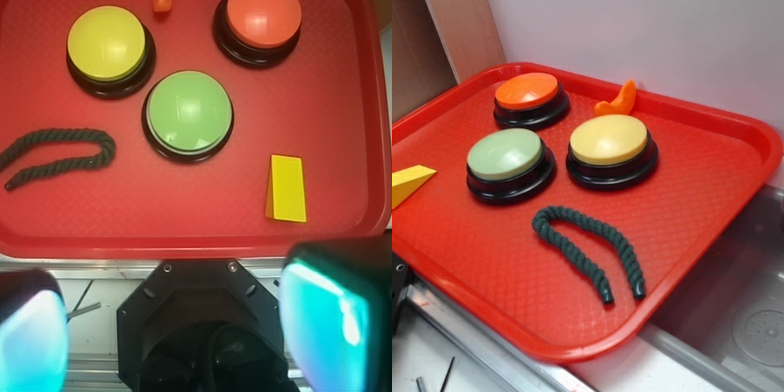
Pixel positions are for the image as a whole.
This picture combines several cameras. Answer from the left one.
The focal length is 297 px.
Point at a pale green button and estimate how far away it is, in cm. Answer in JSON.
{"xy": [189, 112], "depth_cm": 26.0}
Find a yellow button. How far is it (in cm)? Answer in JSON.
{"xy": [106, 46], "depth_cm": 26.0}
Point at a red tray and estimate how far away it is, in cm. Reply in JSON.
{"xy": [173, 222], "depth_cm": 28.5}
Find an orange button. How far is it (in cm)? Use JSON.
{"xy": [263, 12], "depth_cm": 26.7}
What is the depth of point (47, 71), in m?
0.291
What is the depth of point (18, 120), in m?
0.288
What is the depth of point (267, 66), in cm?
29.4
